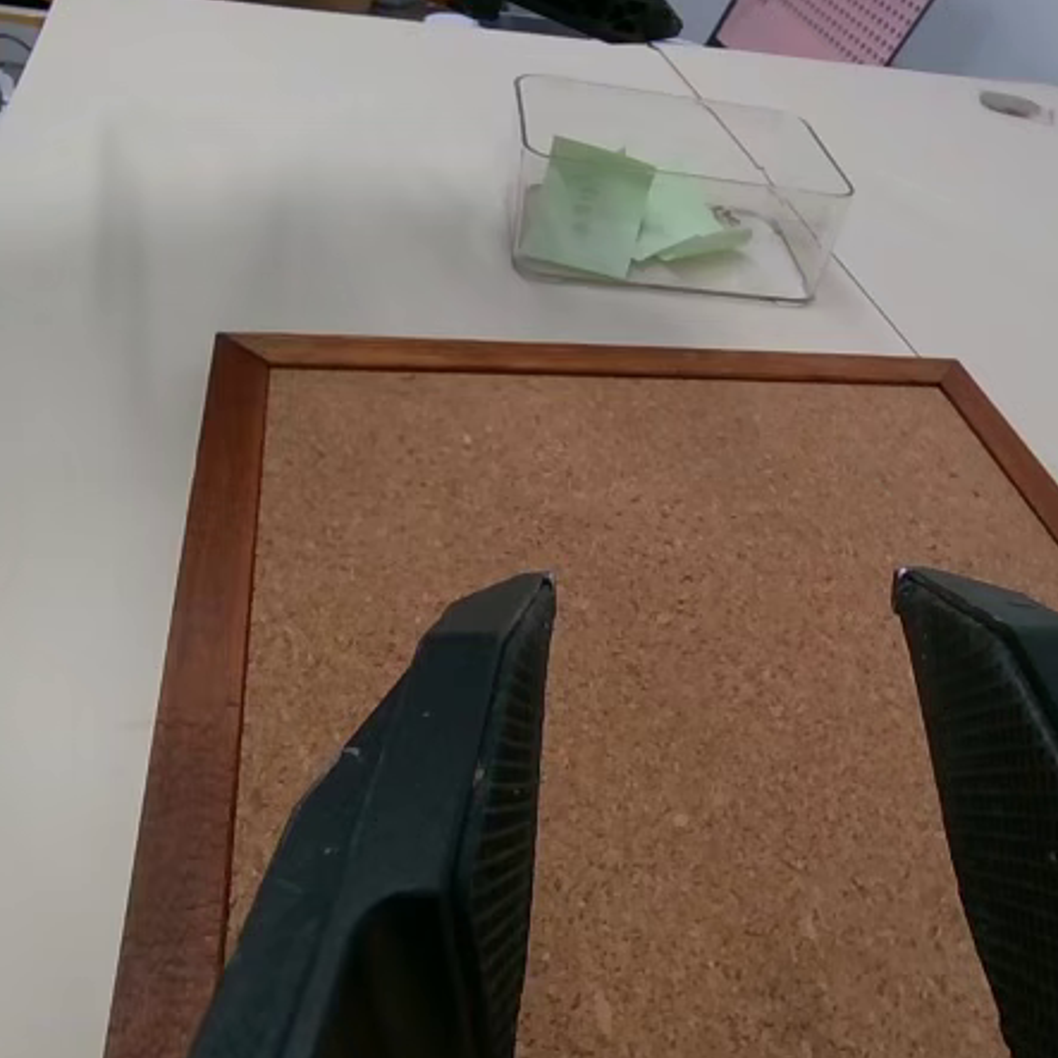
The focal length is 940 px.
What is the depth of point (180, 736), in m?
0.204
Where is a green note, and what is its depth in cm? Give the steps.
Location: (588, 199)
Endpoints: (570, 269), (602, 149)
Span in the image = √((602 - 570)² + (269 - 149)²) = 124 px
Real span ≈ 5.4 cm
Distance from the camera = focal length × real span / span in the image = 940 × 5.4 / 124 = 40.9 cm
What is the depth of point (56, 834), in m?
0.190
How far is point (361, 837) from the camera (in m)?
0.061
